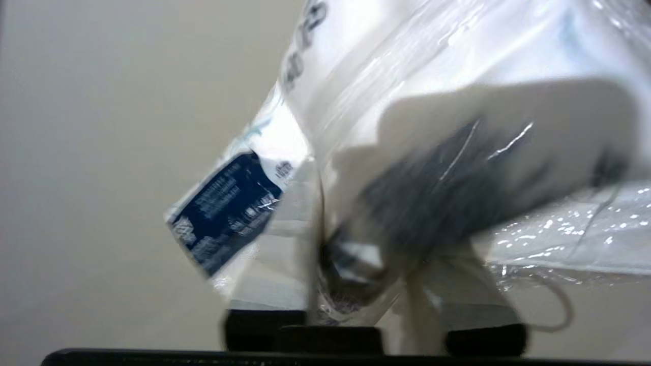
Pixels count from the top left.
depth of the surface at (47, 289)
about 11.7 in

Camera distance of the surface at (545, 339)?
about 13.6 in

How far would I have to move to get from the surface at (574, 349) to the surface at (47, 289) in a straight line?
about 20.2 in

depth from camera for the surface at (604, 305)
about 12.7 in

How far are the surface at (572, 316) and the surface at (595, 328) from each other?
about 0.9 in

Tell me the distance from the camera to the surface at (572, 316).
about 13.1 in

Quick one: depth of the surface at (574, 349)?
about 13.3 in

